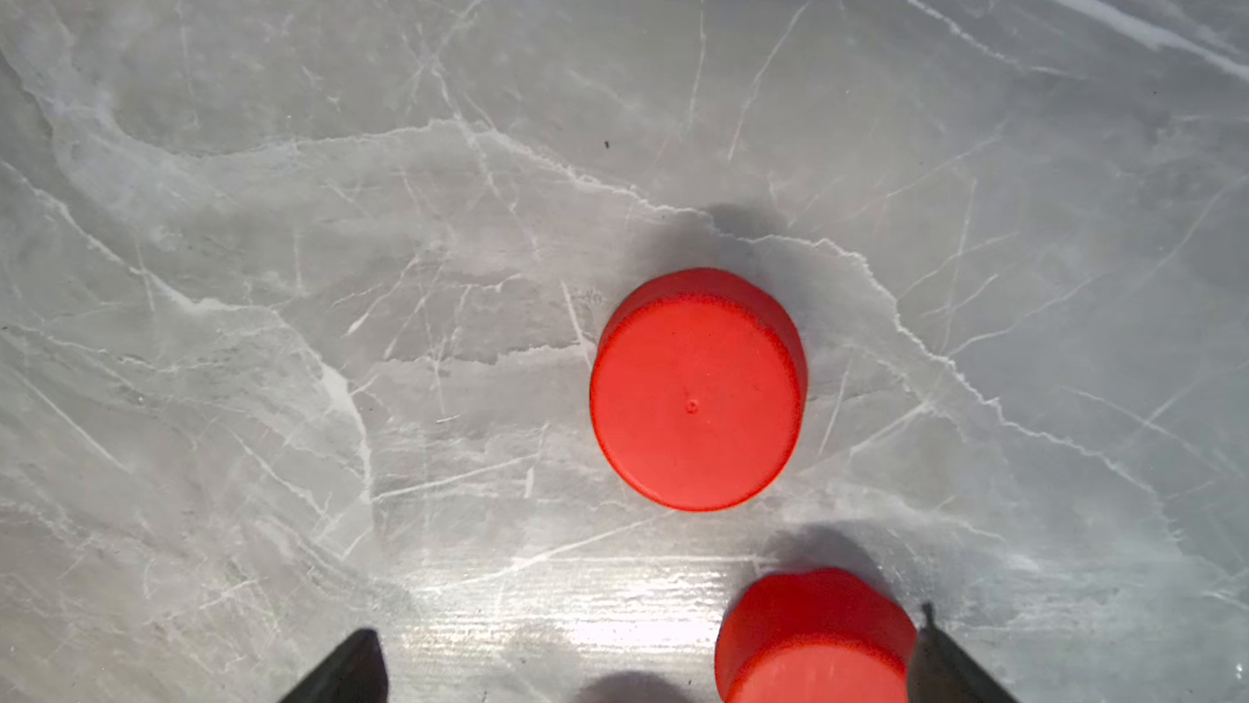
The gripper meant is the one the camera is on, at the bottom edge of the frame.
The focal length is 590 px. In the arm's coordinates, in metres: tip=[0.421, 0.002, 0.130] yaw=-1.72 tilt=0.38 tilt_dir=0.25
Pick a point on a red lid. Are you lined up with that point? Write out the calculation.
Red lid: pixel (696, 389)
Where the gripper would land: (694, 465)
Gap right in the picture: about 0.001 m
Gap up in the picture: about 0.022 m
Picture right, in the arm's axes = (cos(yaw), sin(yaw)) = (cos(-1.72), sin(-1.72)) = (-0.149, -0.989)
Picture up, in the arm's axes = (-sin(yaw), cos(yaw)) = (0.989, -0.149)
Move = gap right * picture right + gap up * picture up = 0.001 * (-0.149, -0.989) + 0.022 * (0.989, -0.149) = (0.022, -0.004) m
Target = tip + move = (0.421, 0.002) + (0.022, -0.004) = (0.443, -0.002) m
Distance to move = sqrt(0.022^2 + (-0.004)^2) = 0.022 m
Lined up (within 0.02 m)? 0.022 >= 0.02, so no
